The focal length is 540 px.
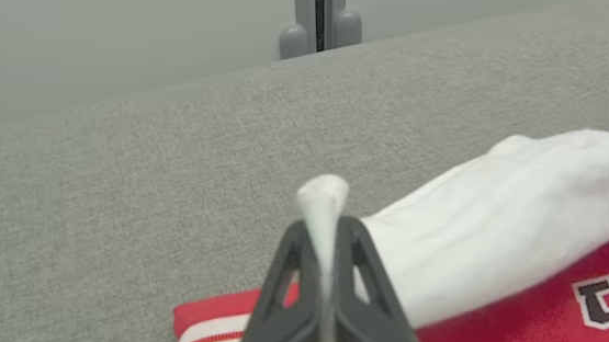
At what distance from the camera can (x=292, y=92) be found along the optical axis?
1.153 feet

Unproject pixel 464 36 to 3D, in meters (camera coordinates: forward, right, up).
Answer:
(0.407, 0.121, 0.102)

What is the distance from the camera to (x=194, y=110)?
1.134 feet

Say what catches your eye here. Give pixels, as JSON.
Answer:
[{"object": "white cloth", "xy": [322, 205]}]

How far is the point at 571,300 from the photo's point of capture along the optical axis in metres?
0.197

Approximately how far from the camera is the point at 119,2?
0.619 m

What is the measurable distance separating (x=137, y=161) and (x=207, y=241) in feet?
0.278

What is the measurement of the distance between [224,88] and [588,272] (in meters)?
0.255

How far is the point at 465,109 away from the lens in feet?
1.019

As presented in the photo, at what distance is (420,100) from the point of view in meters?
0.324

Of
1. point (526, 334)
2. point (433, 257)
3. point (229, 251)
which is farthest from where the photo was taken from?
point (229, 251)

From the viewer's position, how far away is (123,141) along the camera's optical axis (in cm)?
32.0

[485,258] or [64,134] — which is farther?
[64,134]

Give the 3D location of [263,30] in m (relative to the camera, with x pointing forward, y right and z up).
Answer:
(0.701, -0.053, 0.180)

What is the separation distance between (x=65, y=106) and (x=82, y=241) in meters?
0.469

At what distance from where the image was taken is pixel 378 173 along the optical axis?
26.8 cm

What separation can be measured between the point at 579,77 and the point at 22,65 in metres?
0.573
